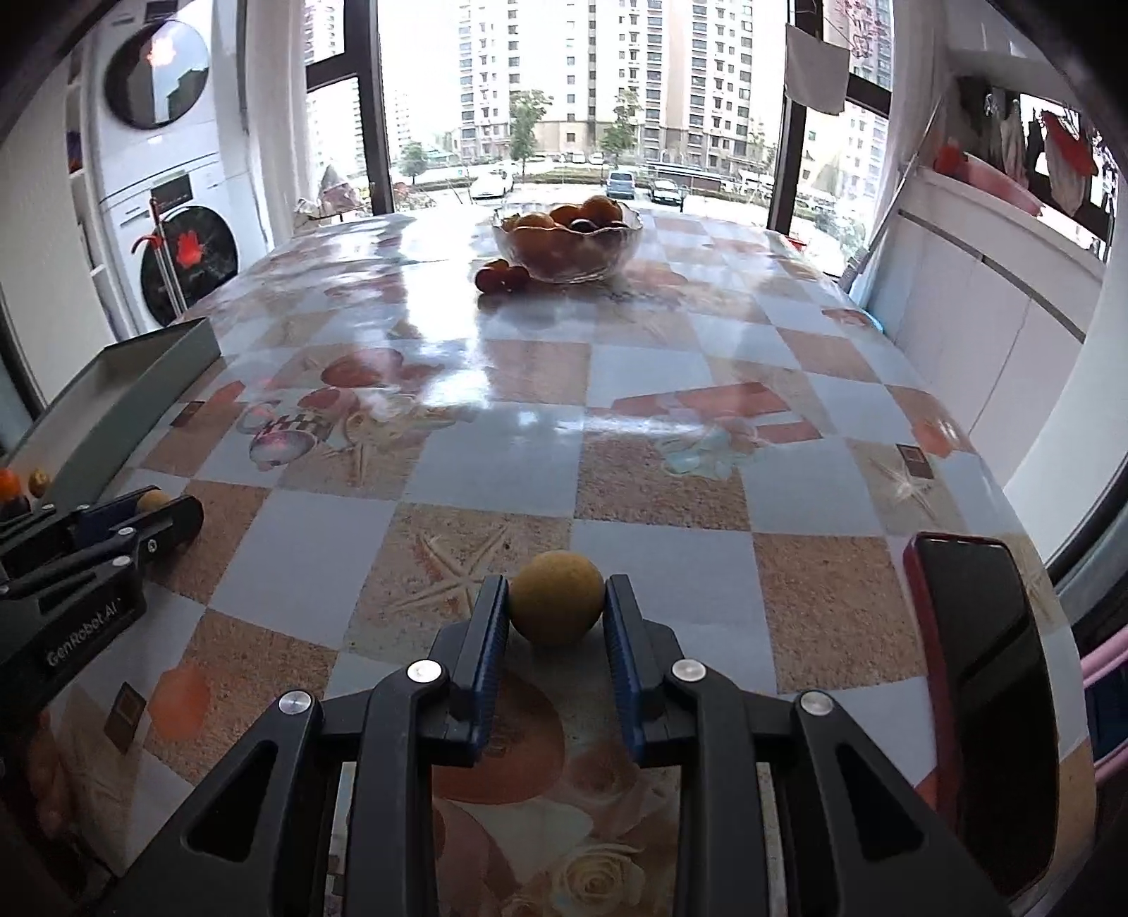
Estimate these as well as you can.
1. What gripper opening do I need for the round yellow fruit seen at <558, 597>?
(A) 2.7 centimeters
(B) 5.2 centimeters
A
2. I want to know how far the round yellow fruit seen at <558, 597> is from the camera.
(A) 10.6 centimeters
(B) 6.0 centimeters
A
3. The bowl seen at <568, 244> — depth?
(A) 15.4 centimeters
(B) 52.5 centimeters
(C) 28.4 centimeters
C
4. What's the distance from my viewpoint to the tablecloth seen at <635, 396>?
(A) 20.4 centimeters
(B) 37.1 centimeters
A
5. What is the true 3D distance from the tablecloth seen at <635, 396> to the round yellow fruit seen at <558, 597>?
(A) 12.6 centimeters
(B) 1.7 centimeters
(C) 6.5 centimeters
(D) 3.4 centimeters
A
